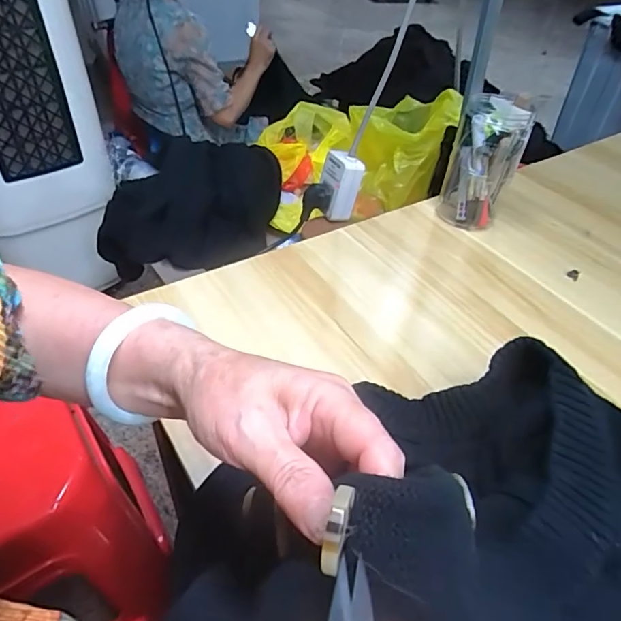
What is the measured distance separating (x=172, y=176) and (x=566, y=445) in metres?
0.773

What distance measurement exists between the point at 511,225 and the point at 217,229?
1.564 ft

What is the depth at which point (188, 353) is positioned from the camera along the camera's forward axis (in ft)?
0.750

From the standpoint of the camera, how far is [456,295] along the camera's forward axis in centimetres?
54.3

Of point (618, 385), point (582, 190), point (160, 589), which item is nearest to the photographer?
point (618, 385)

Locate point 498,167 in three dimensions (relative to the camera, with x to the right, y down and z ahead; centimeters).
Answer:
(23.3, -17.8, 59.0)

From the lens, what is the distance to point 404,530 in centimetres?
14.8

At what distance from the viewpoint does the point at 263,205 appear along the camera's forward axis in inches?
33.54

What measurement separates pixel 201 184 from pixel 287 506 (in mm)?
753

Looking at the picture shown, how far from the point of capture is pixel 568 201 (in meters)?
0.694

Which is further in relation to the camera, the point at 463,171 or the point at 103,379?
the point at 463,171

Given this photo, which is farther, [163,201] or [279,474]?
[163,201]

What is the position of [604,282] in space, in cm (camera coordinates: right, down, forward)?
(35.9, -3.4, 57.8)

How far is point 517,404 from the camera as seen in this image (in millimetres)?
351

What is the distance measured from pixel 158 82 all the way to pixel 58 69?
1.143 feet

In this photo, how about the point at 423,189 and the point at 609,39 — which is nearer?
the point at 423,189

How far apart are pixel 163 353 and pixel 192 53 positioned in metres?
1.297

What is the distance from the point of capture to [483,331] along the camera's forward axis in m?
0.504

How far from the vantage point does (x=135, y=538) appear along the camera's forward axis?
0.686 meters

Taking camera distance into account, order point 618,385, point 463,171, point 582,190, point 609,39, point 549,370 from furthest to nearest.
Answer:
point 609,39
point 582,190
point 463,171
point 618,385
point 549,370

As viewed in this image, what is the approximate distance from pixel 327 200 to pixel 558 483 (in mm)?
493

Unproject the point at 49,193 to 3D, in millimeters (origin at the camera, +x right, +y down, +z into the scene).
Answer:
(-622, -278, 1128)

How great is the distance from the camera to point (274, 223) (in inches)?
34.29
